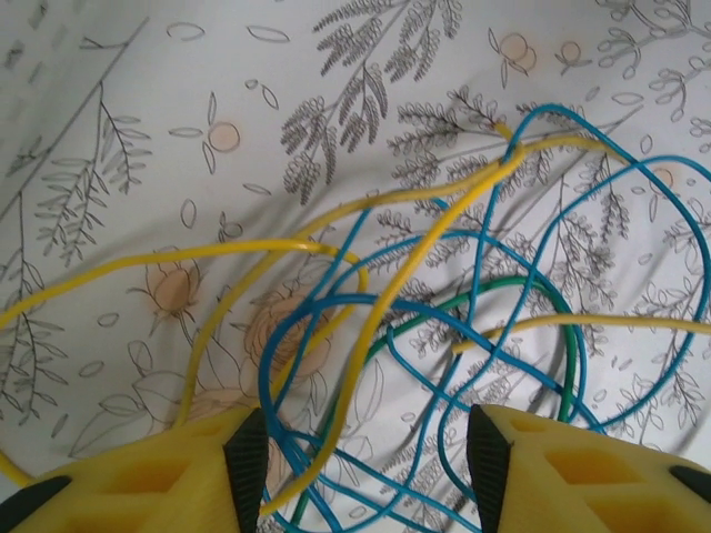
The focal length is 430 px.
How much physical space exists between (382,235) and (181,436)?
0.083 m

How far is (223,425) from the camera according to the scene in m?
0.081

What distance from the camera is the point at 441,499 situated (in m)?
0.142

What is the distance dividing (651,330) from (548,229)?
0.053 meters

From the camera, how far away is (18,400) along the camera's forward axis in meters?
0.126

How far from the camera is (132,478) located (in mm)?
69

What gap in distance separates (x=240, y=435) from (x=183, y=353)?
0.206ft

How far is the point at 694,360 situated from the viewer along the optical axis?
0.152m

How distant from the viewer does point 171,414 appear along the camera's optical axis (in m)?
0.131

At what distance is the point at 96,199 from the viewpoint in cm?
12.8

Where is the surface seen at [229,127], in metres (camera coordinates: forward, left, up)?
(0.132, 0.040, 0.043)

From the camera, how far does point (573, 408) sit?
0.477ft

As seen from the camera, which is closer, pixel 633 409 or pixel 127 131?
pixel 127 131

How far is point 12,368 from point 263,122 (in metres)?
0.104

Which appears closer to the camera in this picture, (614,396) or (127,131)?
(127,131)

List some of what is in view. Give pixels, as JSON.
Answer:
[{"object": "cables", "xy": [443, 322]}]

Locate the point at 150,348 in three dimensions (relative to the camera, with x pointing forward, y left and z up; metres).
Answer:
(0.130, 0.063, -0.024)
